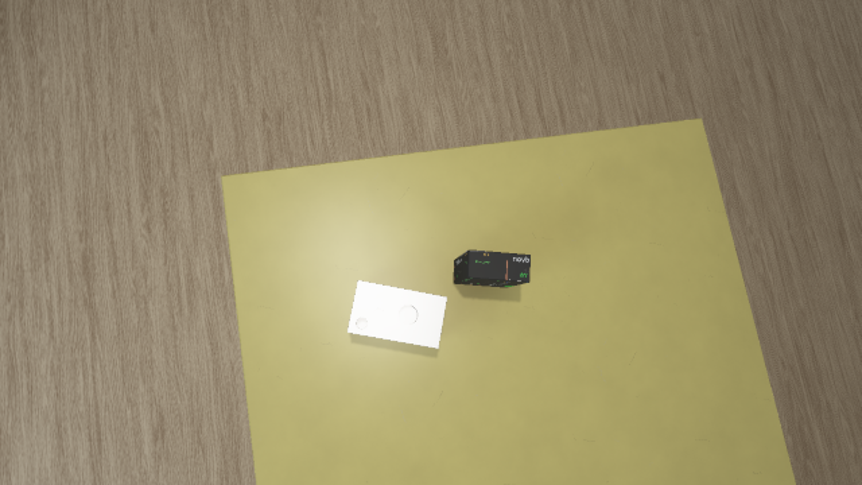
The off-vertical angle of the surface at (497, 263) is 90°.
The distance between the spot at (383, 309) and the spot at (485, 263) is 0.141 metres.
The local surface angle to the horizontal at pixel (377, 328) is 0°.
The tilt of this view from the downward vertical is 12°.
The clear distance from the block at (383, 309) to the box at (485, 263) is 0.029 metres.
